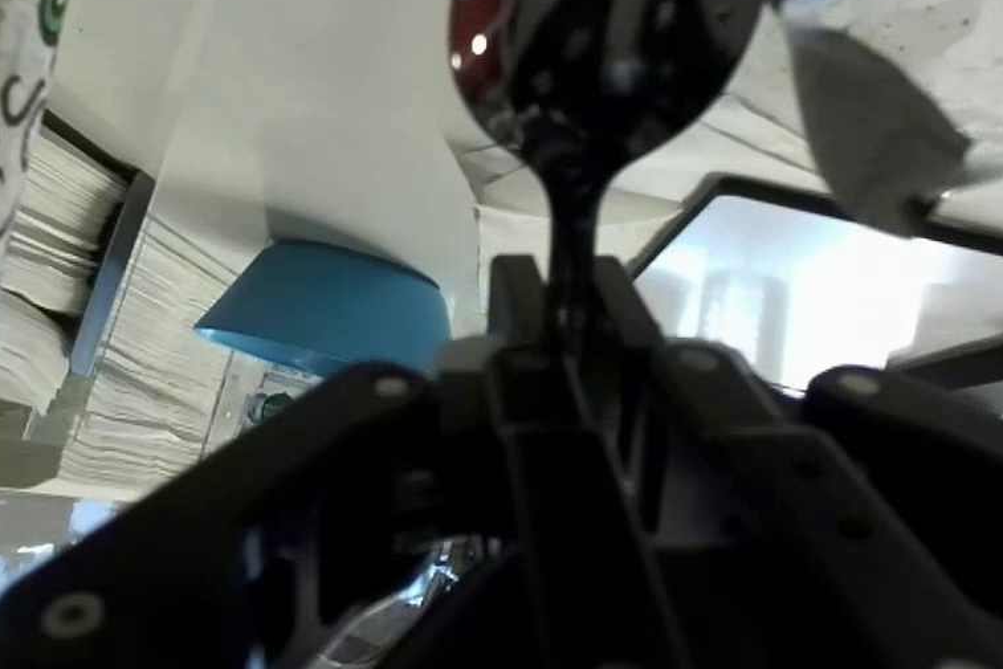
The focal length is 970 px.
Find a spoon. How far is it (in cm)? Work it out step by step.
Location: (602, 33)
Edge pixels: (451, 23), (664, 142)
Span in the image = sqrt((664 - 451)^2 + (142 - 23)^2) = 244 px
Real span: about 3.8 cm
Distance from the camera = focal length * real span / span in the image = 970 * 3.8 / 244 = 15.1 cm
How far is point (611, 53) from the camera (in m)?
0.140
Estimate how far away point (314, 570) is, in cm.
11.3
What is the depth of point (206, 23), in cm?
30.4
